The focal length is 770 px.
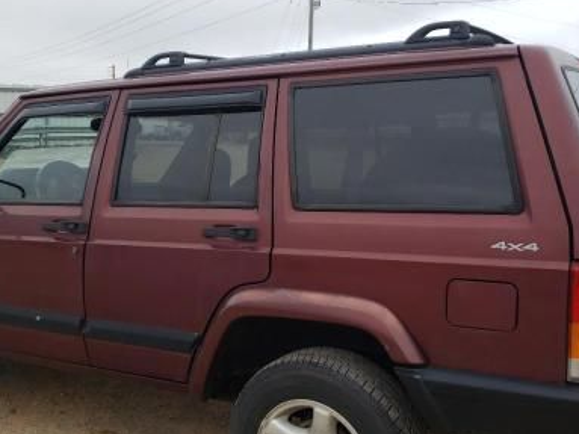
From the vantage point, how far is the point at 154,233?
10.6ft

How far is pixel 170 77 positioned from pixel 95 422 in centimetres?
192

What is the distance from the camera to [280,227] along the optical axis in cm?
294

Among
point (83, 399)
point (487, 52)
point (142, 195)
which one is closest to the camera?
point (487, 52)

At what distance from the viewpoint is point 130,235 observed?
3.28 meters

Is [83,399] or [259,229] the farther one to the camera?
[83,399]

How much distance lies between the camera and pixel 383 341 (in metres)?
2.66

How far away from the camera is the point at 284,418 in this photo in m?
2.89

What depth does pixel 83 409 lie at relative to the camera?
425 cm

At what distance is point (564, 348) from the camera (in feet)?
8.03

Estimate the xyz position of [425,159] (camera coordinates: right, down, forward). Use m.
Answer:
(0.48, -0.20, 2.75)

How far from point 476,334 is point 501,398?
0.22 metres

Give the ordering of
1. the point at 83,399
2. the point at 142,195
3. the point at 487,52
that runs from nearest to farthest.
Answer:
1. the point at 487,52
2. the point at 142,195
3. the point at 83,399

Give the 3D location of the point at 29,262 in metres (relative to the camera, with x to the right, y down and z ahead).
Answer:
(-1.23, 0.21, 3.56)

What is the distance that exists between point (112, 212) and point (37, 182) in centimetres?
58

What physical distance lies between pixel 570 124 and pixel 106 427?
109 inches

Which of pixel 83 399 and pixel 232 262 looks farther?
pixel 83 399

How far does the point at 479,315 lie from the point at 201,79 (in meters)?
1.56

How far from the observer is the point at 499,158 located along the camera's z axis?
262cm

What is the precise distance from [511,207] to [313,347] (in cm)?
94

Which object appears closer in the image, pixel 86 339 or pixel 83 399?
pixel 86 339

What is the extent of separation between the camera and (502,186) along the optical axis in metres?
2.58

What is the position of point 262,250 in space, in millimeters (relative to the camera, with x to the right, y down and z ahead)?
(-105, 128, 2951)
